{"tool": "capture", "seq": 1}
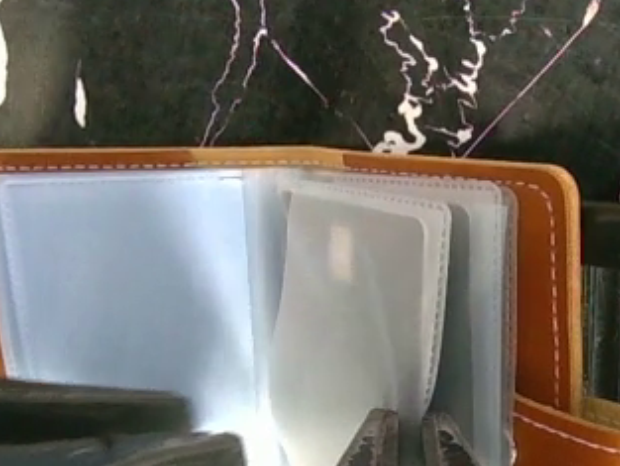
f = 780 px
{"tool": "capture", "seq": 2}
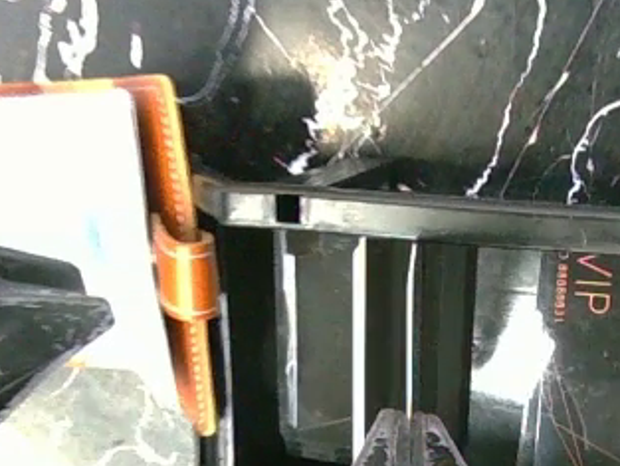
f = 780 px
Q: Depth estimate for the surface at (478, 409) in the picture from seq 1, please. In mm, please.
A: Roughly 135mm.
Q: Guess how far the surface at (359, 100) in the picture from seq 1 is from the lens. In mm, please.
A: It's about 181mm away.
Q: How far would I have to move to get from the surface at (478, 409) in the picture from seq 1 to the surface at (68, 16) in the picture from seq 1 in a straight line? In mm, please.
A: Straight line: 123mm.
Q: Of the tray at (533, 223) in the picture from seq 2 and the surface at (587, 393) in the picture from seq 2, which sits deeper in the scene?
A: I'd go with the surface at (587, 393) in the picture from seq 2.
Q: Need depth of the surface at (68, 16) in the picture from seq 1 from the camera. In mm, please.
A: I'd estimate 184mm.
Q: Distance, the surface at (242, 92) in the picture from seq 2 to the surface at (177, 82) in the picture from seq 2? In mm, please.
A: Roughly 24mm in a straight line.
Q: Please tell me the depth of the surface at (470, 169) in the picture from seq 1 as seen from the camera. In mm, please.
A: The camera is 138mm from the surface at (470, 169) in the picture from seq 1.
